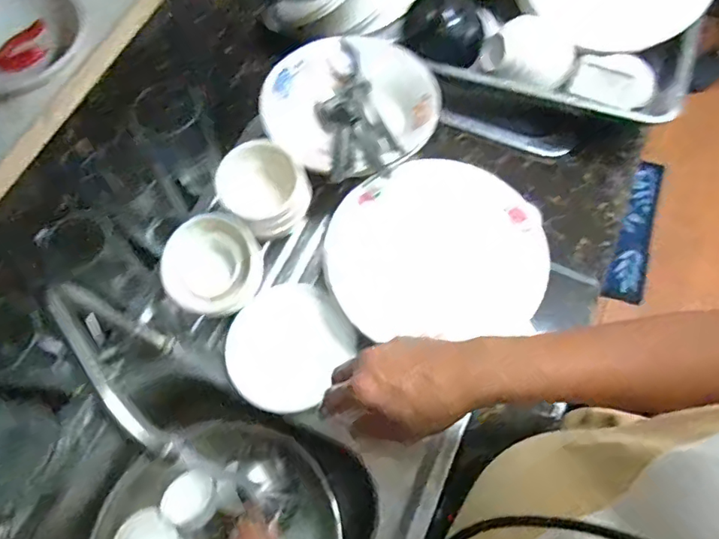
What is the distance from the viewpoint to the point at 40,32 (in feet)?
1.112

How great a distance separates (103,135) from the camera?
57.0 centimetres

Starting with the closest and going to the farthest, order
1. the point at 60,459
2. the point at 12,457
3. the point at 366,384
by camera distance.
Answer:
the point at 366,384 < the point at 12,457 < the point at 60,459

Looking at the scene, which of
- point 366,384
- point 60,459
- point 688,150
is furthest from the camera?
point 688,150

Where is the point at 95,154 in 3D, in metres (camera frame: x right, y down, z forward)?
(-0.288, -0.126, 0.567)

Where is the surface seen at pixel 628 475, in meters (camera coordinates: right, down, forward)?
(0.138, 0.106, 0.268)

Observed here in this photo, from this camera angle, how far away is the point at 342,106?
2.269 feet

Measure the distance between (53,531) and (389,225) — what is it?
53.3 centimetres

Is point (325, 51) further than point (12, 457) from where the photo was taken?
Yes

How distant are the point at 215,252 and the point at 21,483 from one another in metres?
0.307

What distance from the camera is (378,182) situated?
640 millimetres

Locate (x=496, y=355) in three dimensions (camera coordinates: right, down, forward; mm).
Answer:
(111, 70, 422)

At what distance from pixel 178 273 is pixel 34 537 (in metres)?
0.339

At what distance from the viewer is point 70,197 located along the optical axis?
562 mm

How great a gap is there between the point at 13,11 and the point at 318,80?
41.8 cm

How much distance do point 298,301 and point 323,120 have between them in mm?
243

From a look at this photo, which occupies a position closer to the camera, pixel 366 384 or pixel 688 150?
pixel 366 384

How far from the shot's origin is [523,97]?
0.699 m

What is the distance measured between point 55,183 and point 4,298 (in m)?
0.129

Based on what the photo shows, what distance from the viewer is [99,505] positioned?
64.7cm

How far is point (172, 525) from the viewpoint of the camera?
686 millimetres

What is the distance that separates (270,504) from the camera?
58.6 cm

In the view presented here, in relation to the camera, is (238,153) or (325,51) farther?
(325,51)
